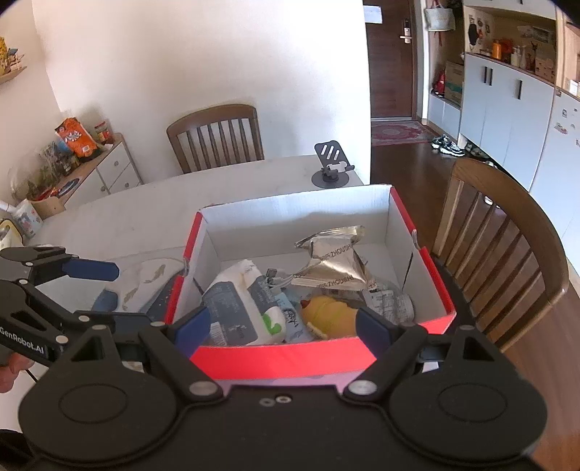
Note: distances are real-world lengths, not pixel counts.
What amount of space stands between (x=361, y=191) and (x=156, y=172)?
4.396ft

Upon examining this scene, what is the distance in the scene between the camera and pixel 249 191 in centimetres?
58.7

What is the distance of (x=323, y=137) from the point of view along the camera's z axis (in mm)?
1297

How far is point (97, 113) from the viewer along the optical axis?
1045 mm

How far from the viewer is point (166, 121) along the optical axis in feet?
3.814

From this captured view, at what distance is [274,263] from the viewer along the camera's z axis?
424 millimetres

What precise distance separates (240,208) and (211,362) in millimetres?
212

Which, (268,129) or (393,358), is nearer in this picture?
(393,358)

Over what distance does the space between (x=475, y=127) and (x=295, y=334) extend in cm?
242.6

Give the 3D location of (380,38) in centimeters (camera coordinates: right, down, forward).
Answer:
(97.9, -215.2, 201.6)

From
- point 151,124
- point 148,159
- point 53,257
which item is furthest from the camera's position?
point 148,159

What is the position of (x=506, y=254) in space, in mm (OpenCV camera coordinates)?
(537, 14, 493)

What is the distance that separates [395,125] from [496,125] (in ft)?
4.083

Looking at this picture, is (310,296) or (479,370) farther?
(310,296)

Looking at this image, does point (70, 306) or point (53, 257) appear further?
point (70, 306)

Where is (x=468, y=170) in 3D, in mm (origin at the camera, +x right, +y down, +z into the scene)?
(467, -200, 552)

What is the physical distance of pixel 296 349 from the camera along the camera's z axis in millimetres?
220

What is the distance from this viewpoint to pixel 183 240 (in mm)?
504

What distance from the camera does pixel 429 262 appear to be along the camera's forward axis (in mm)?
253

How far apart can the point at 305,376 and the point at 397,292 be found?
6.61 inches

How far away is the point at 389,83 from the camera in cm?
238.7

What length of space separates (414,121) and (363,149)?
1887mm

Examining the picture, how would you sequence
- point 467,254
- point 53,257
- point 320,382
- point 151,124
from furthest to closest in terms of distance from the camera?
1. point 151,124
2. point 467,254
3. point 320,382
4. point 53,257
